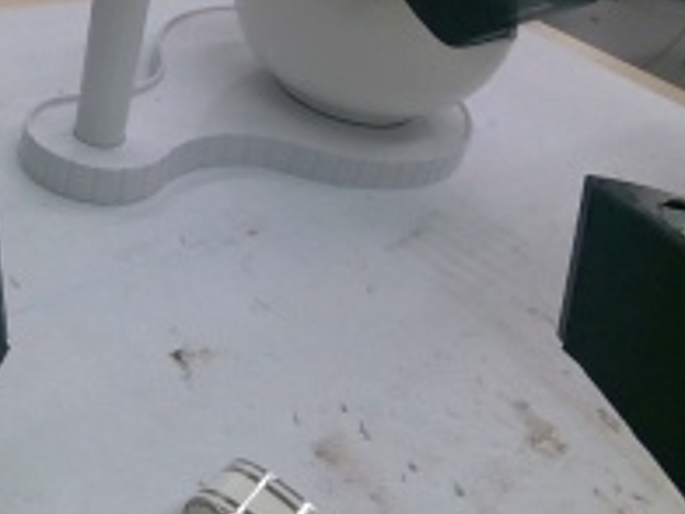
distance camera the spot at pixel 47,428
(a) 0.19 m (b) 0.13 m
=> a
how far away is the spot at pixel 159,375 from the camera in this shot
(a) 0.22 m (b) 0.37 m (c) 1.05 m (d) 0.62 m
=> a
Find the distance between the spot at pixel 159,375 and the spot at pixel 47,428.
(a) 0.02 m (b) 0.04 m
=> b
How much extra depth does the spot at pixel 421,155 have over the spot at pixel 50,480?
(a) 0.18 m (b) 0.28 m
=> a
